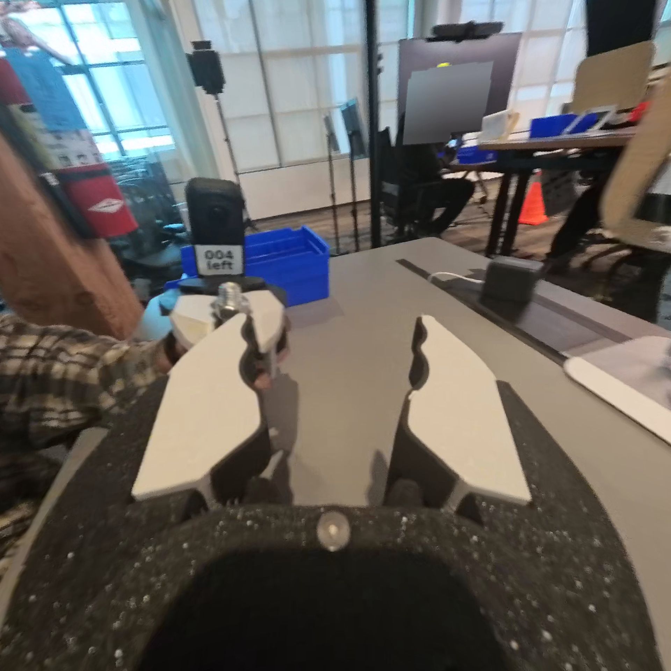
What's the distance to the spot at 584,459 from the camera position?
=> I'd estimate 25.3 centimetres.
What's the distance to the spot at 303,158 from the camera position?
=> I'd estimate 460.3 centimetres.
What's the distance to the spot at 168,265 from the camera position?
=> I'd estimate 214.0 centimetres.
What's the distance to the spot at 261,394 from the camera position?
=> I'd estimate 36.5 centimetres.
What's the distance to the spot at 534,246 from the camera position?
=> I'd estimate 262.9 centimetres.
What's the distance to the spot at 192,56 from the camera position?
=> I'd estimate 248.9 centimetres.
